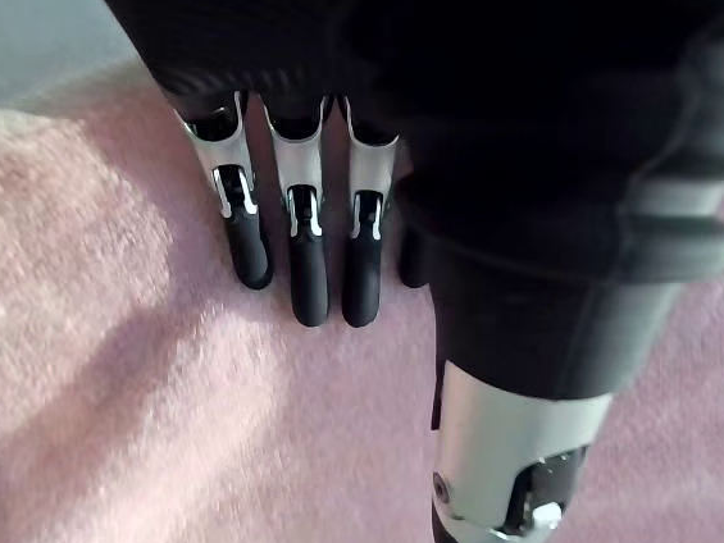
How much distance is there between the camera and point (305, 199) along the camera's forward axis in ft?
0.358

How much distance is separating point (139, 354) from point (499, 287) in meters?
0.116

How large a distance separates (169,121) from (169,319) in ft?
0.194

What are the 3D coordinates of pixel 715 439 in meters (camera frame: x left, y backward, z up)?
(-0.150, -0.155, -0.072)

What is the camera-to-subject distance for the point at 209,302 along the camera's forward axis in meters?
0.126

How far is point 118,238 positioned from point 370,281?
0.247 feet

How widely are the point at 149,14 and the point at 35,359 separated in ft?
0.350

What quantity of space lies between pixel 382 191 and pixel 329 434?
0.090 meters

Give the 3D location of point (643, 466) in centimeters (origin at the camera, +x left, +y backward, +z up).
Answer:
(-11.8, -15.6, -8.2)

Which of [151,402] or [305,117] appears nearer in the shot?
[305,117]

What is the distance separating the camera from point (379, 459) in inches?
5.68

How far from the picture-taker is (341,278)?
128 millimetres

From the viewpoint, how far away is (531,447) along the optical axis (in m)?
0.059

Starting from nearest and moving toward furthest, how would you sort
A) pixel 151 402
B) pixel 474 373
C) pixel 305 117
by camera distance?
pixel 474 373 < pixel 305 117 < pixel 151 402

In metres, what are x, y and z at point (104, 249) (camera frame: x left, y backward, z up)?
(0.075, -0.118, 0.007)

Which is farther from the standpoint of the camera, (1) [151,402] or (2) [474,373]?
(1) [151,402]

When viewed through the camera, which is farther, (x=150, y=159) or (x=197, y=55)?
(x=150, y=159)

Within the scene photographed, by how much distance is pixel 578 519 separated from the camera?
159mm

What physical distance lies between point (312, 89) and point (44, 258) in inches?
3.83

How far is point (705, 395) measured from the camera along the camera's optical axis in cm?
15.2

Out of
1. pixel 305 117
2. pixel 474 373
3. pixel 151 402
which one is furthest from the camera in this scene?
pixel 151 402

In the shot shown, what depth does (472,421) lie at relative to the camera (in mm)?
64

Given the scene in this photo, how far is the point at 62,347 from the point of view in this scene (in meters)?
0.120
